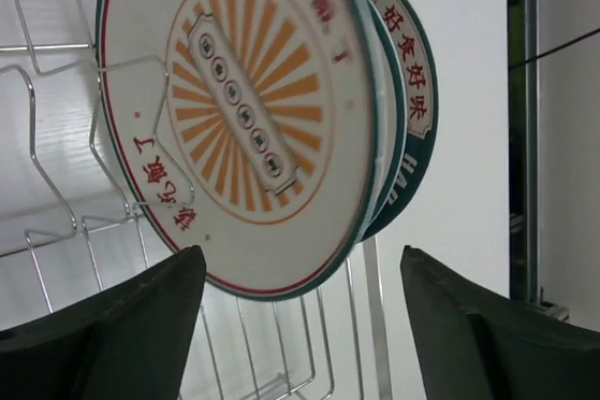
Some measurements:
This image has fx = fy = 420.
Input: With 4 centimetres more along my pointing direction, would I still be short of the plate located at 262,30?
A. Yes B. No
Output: A. Yes
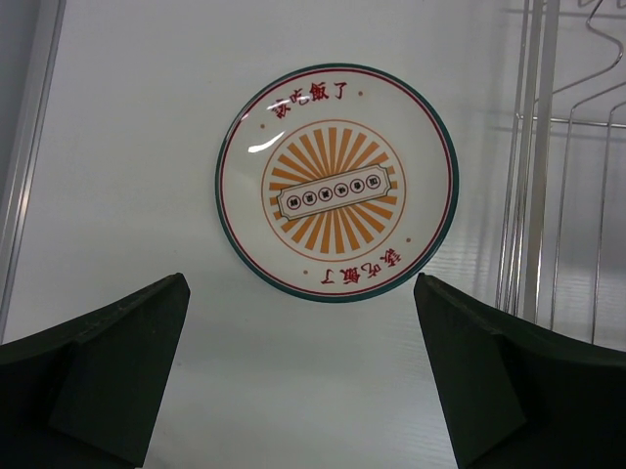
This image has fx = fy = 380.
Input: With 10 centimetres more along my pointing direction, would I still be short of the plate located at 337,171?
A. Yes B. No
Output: A. Yes
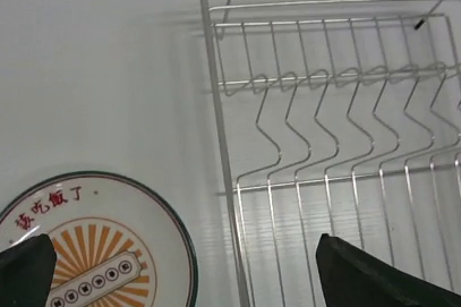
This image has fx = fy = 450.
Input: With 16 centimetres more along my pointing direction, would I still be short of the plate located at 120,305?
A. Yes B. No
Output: B. No
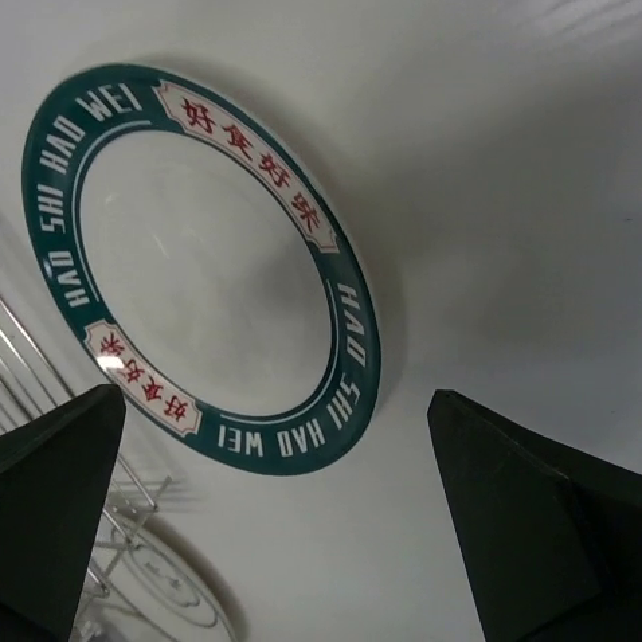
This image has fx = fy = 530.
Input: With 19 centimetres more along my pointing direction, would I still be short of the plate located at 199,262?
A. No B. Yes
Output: A. No
